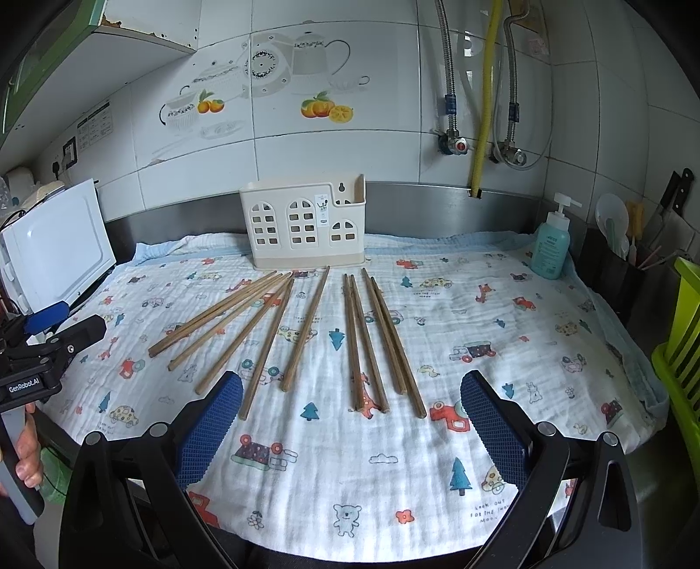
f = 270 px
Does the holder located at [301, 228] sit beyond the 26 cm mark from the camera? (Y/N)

Y

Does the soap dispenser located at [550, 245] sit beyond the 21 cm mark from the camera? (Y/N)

Y

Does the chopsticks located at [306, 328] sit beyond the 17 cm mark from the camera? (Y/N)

Y

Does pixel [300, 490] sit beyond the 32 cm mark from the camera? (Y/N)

N

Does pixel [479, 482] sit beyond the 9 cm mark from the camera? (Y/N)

Y

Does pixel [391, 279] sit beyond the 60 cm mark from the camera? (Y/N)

N

